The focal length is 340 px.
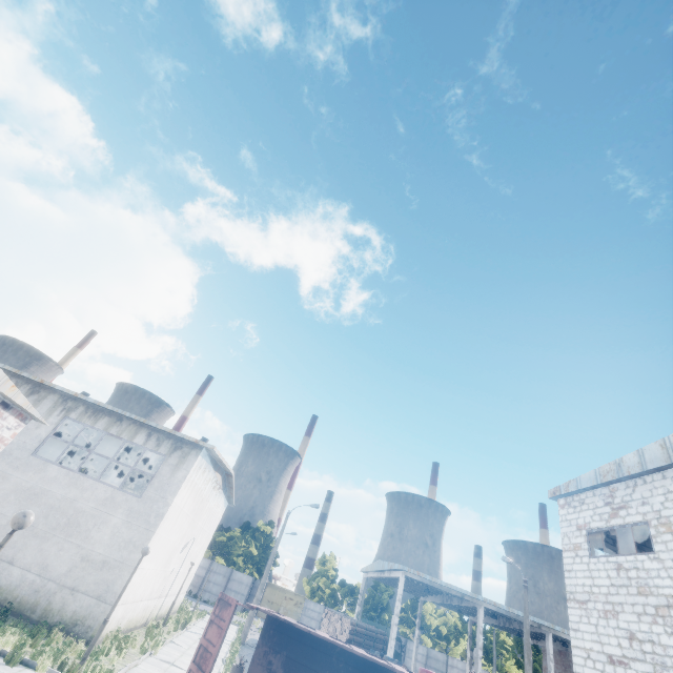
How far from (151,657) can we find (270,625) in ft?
25.2

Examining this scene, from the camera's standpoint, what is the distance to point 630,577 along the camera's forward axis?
11.9m

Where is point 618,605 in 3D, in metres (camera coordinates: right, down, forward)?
(10.03, 9.54, 11.95)

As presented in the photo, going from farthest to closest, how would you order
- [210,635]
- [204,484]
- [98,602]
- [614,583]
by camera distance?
[204,484], [98,602], [614,583], [210,635]

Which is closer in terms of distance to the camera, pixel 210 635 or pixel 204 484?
pixel 210 635

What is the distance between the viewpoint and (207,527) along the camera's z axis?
25.4 metres

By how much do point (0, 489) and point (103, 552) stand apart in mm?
5515

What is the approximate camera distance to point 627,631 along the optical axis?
11398 mm

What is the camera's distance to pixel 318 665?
32.6 feet

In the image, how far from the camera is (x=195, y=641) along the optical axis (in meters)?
19.5

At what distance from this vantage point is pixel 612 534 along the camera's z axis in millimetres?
15625

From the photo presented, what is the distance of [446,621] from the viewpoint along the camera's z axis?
51906 millimetres

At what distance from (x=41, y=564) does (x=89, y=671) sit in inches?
226

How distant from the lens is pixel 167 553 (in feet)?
58.6

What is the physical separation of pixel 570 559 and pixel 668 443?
658cm

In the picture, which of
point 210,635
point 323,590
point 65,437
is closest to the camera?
point 210,635

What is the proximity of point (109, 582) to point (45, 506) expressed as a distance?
14.6 feet

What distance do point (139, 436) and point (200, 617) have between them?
2052cm

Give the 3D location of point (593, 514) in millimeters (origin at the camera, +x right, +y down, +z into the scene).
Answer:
(10864, 7531, 14219)

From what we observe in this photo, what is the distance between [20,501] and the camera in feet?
48.1

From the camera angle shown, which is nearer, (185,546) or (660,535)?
(660,535)

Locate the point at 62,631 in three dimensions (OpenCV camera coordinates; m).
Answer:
(-10.29, 11.08, 12.64)
